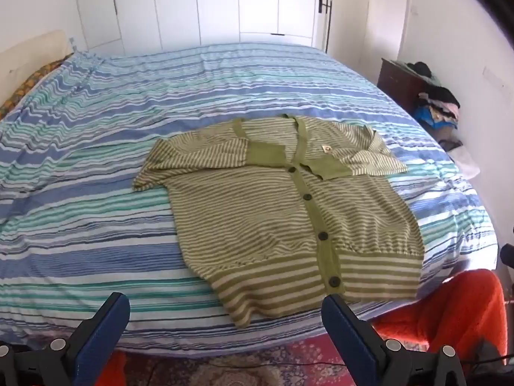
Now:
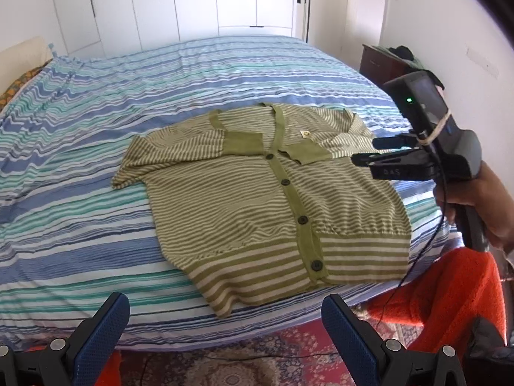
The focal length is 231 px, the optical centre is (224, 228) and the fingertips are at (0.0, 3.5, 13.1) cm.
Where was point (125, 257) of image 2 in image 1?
[145, 261]
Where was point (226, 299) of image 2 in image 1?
[246, 310]
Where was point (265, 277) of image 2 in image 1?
[285, 290]
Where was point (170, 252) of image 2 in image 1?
[193, 260]
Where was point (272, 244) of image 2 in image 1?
[293, 259]
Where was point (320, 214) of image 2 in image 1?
[340, 231]
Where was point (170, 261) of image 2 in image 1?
[193, 270]
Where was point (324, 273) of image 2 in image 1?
[341, 289]
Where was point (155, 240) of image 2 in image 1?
[176, 246]
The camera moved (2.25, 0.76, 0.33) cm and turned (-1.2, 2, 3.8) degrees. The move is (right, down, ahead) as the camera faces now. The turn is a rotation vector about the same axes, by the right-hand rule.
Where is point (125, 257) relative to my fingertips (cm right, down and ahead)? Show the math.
Same point in image 1: (145, 261)
Lens distortion: too large to triangulate
Depth ≈ 33.1 cm
Right of the camera ≈ -15.3 cm
Down from the camera ≈ 4.5 cm
From the fingertips = (right, down, depth) - fingertips = (-15.3, 4.5, 33.1) - (0.0, 3.5, 13.1) = (-15.3, 1.0, 20.0) cm
If I closed now, would that point be between the fingertips? no
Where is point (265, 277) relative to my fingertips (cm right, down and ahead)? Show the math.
Same point in image 1: (285, 290)
Lens distortion: too large to triangulate
Depth ≈ 28.8 cm
Right of the camera ≈ 5.2 cm
Down from the camera ≈ 6.3 cm
From the fingertips = (right, down, depth) - fingertips = (5.2, 6.3, 28.8) - (0.0, 3.5, 13.1) = (5.2, 2.8, 15.7) cm
If I closed now, would that point be between the fingertips? no
